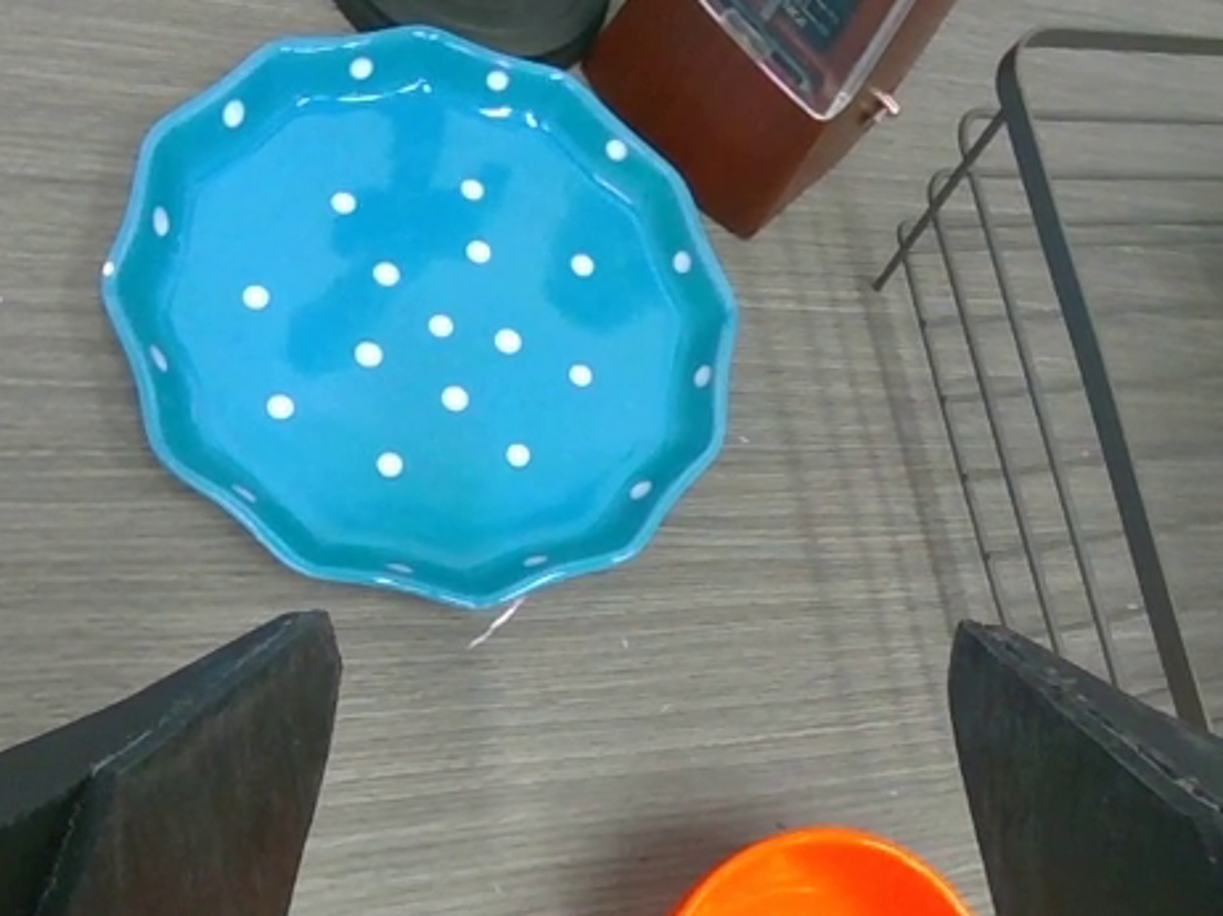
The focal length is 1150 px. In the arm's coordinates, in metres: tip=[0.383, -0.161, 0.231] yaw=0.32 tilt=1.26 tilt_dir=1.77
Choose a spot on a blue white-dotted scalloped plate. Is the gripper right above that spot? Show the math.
Blue white-dotted scalloped plate: pixel (422, 303)
Spot straight below the gripper: (387, 807)
Gap right in the picture: about -0.005 m (as if seen from straight overhead; perspective puts the point's pixel right of the landing spot)
Gap up in the picture: about 0.157 m
Picture right, in the arm's axes = (cos(yaw), sin(yaw)) = (cos(0.32), sin(0.32)) = (0.949, 0.315)
Picture up, in the arm's axes = (-sin(yaw), cos(yaw)) = (-0.315, 0.949)
Move = gap right * picture right + gap up * picture up = -0.005 * (0.949, 0.315) + 0.157 * (-0.315, 0.949) = (-0.054, 0.147) m
New position = tip + move = (0.383, -0.161) + (-0.054, 0.147) = (0.329, -0.014) m
Length of the move = sqrt((-0.054)^2 + 0.147^2) = 0.157 m
Lined up (within 0.02 m)? 0.157 >= 0.02, so no
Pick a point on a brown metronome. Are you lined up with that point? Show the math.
Brown metronome: pixel (763, 38)
Spot straight below the gripper: (387, 807)
Gap right in the picture: about 0.091 m
Gap up in the picture: about 0.244 m
Picture right, in the arm's axes = (cos(yaw), sin(yaw)) = (cos(0.32), sin(0.32)) = (0.949, 0.315)
Picture up, in the arm's axes = (-sin(yaw), cos(yaw)) = (-0.315, 0.949)
Move = gap right * picture right + gap up * picture up = 0.091 * (0.949, 0.315) + 0.244 * (-0.315, 0.949) = (0.009, 0.260) m
New position = tip + move = (0.383, -0.161) + (0.009, 0.260) = (0.392, 0.099) m
Length of the move = sqrt(0.009^2 + 0.260^2) = 0.260 m
Lined up (within 0.02 m)? 0.260 >= 0.02, so no
